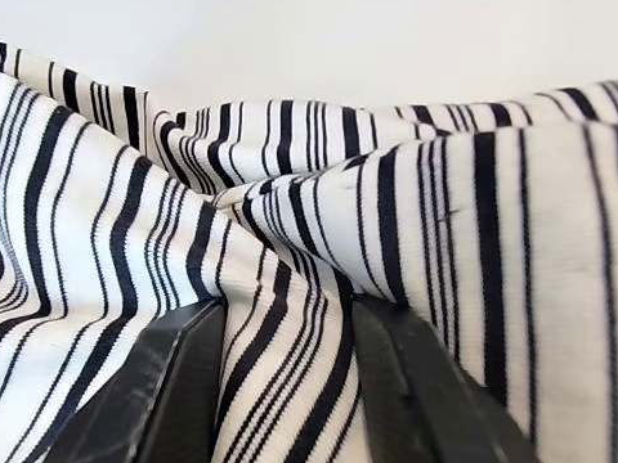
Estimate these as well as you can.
**Question:** Does the spot at pixel column 303, row 117 lie farther from the camera than the spot at pixel column 281, row 416? (yes/no)
**Answer:** Yes

**Question:** Does the spot at pixel column 174, row 387 lie farther from the camera than the spot at pixel column 81, row 120? (yes/no)
**Answer:** No

**Question:** Does the spot at pixel column 80, row 286 lie farther from the camera than the spot at pixel column 278, row 441? (yes/no)
**Answer:** Yes

**Question:** How far is the spot at pixel column 263, row 254 from me, looking through this camera? Measure in millimetres. Use a full sentence.
**Answer:** The picture puts the spot at pixel column 263, row 254 at a depth of 99 mm.

**Question:** What's the distance between the spot at pixel column 281, row 416 and the spot at pixel column 81, row 120? Measure in millimetres. Use a full sentence.
**Answer:** The distance separating the spot at pixel column 281, row 416 and the spot at pixel column 81, row 120 is roughly 90 mm.

